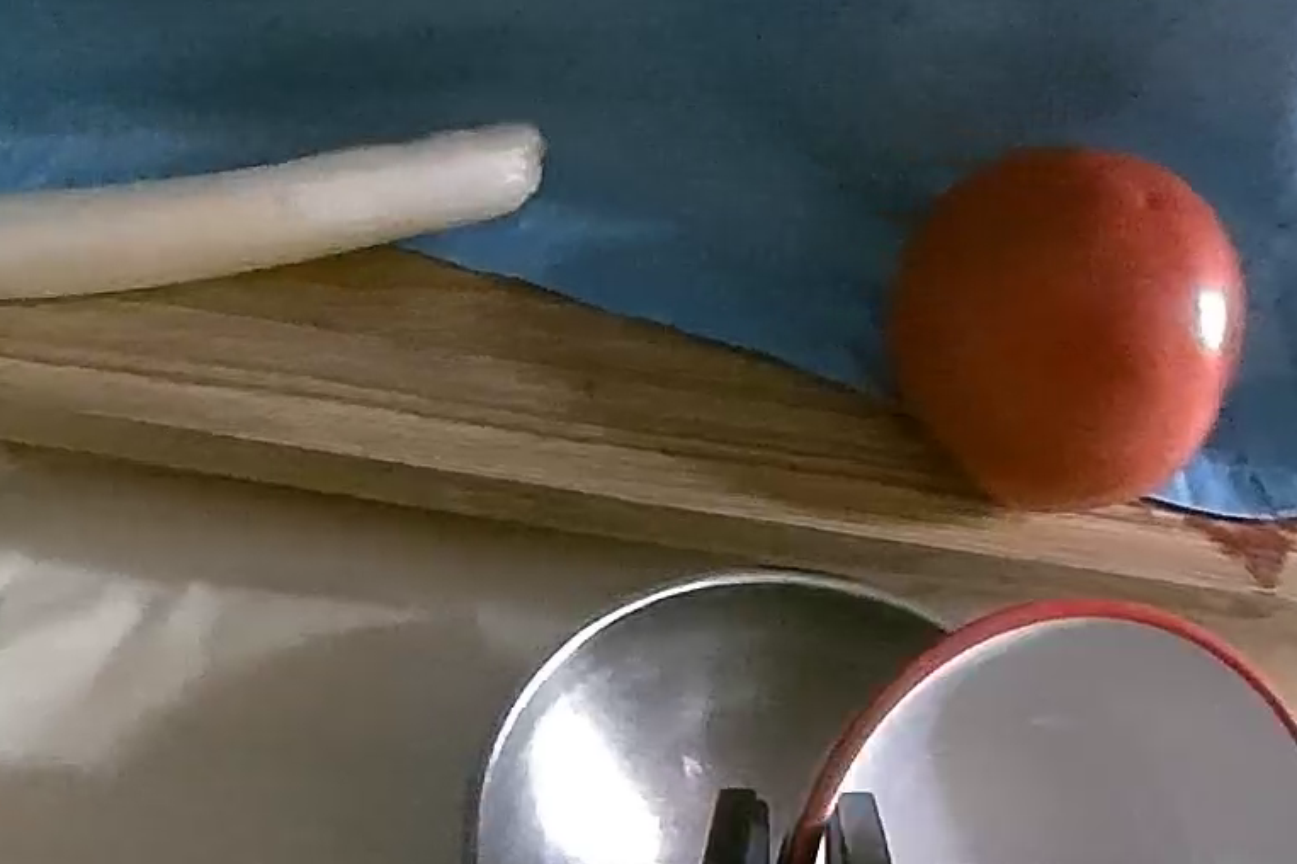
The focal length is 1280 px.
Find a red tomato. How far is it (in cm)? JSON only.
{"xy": [1071, 295], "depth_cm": 22.3}
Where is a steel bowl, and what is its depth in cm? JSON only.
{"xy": [702, 686], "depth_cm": 23.6}
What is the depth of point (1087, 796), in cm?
18.0
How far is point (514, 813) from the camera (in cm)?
20.6
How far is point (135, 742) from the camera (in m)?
0.231
